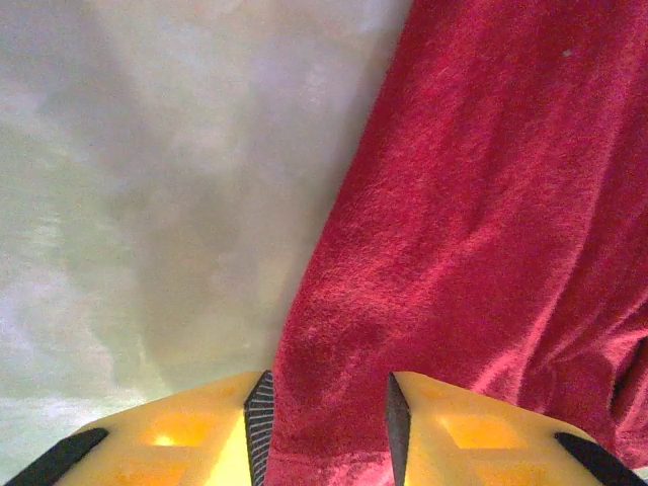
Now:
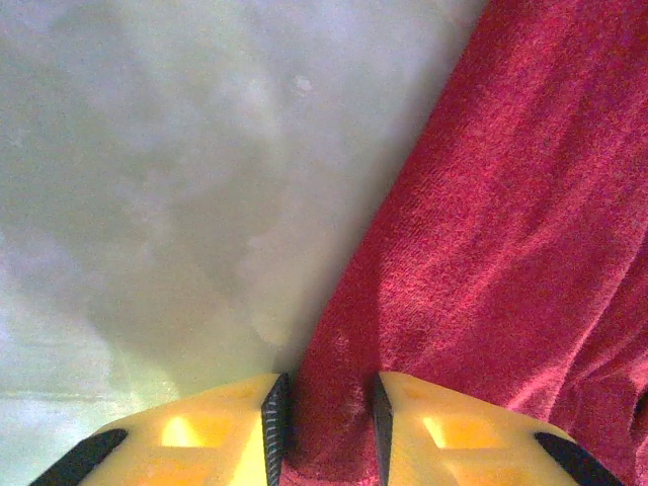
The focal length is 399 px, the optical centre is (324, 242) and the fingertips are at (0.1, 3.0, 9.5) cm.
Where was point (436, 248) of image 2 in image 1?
[379, 253]
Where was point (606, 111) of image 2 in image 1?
[527, 120]
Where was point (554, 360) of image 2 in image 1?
[511, 344]
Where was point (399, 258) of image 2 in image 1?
[346, 264]
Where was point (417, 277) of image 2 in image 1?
[366, 279]
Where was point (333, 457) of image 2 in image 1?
[309, 437]
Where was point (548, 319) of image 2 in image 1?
[502, 307]
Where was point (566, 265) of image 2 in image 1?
[512, 258]
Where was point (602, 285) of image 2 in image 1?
[553, 273]
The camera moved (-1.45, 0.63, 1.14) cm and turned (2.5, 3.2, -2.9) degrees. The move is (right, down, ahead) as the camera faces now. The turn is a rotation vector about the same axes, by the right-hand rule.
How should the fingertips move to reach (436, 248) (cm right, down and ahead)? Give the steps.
Same point in image 1: (379, 253)
Lens distortion: small
With the camera's turn undone = (379, 253) rotated by (-2.5, -3.2, 2.9) degrees = (355, 273)
Shift in x = 355 - 436 = -81 px
Pixels from centre = 355 - 324 = 31 px
Depth = (focal length * move right - pixels from centre * move ahead) / shift = (399 * (-1.45) - 31 * 1.14) / (-81) = (-578.55 - 35.34) / (-81) = -613.89 / (-81) = 7.6 cm
Right of the camera = (x - centre x) * depth / focal length = (436 - 324) * 7.6 / 399 = 2.1 cm
Down from the camera = (y - centre y) * depth / focal length = (248 - 242) * 7.6 / 399 = 0.1 cm
Offset = (right, down, depth) - fingertips = (2.1, 0.1, 7.6) - (0.1, 3.0, 9.5) = (2.0, -2.9, -1.9) cm
Would closing now pinch that exact spot? no
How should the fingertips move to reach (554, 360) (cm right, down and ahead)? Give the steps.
Same point in image 1: (511, 344)
Lens distortion: small
With the camera's turn undone = (511, 344) rotated by (-2.5, -3.2, 2.9) degrees = (481, 369)
Shift in x = 481 - 554 = -73 px
Pixels from centre = 481 - 324 = 157 px
Depth = (focal length * move right - pixels from centre * move ahead) / shift = (399 * (-1.45) - 157 * 1.14) / (-73) = (-578.55 - 178.98) / (-73) = -757.53 / (-73) = 10.4 cm
Right of the camera = (x - centre x) * depth / focal length = (554 - 324) * 10.4 / 399 = 6.0 cm
Down from the camera = (y - centre y) * depth / focal length = (360 - 242) * 10.4 / 399 = 3.1 cm
Offset = (right, down, depth) - fingertips = (6.0, 3.1, 10.4) - (0.1, 3.0, 9.5) = (5.9, 0.1, 0.9) cm
Would closing now pinch that exact spot? no
